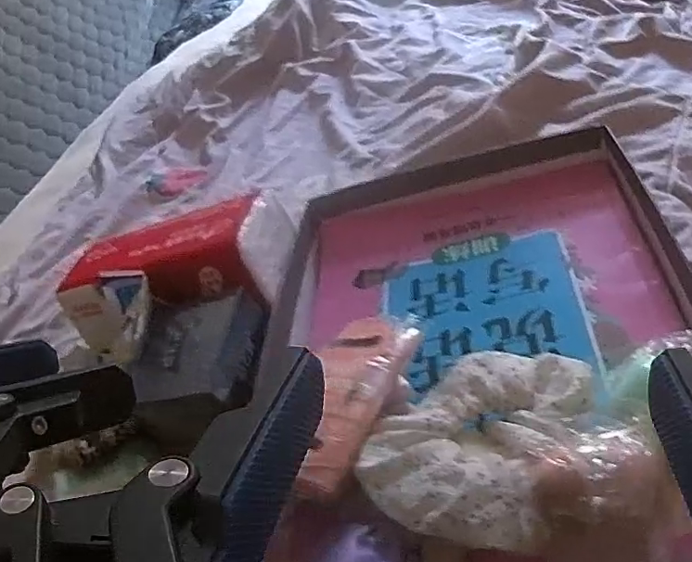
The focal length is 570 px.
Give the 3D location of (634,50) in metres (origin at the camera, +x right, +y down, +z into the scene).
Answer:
(0.274, -0.224, 0.473)

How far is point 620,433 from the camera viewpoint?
0.578 feet

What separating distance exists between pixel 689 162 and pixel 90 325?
435mm

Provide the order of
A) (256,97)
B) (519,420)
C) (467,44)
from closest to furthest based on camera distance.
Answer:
1. (519,420)
2. (467,44)
3. (256,97)

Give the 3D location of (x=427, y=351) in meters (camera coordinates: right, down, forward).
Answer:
(0.043, 0.038, 0.306)

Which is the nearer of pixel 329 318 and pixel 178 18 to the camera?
pixel 329 318

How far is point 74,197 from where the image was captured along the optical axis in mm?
717

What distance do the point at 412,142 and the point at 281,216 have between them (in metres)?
0.148

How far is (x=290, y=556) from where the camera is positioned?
23.9 centimetres

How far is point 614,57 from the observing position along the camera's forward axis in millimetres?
480

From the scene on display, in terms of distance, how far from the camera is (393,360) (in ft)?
0.806

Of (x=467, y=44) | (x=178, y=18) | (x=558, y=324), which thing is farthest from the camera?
(x=178, y=18)

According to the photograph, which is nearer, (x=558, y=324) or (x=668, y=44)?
(x=558, y=324)

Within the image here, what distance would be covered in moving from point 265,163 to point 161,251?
0.776ft

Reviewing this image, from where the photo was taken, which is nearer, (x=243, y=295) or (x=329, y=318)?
(x=243, y=295)

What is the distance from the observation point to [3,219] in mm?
854

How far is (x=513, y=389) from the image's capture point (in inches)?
8.63

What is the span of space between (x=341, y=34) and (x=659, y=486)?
747 mm

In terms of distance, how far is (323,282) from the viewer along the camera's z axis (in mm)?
385

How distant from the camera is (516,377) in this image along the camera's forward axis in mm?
223

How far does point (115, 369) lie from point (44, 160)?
99.2cm

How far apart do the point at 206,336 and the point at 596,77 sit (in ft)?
1.294

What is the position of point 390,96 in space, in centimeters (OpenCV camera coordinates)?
(4.4, -19.9, 60.1)
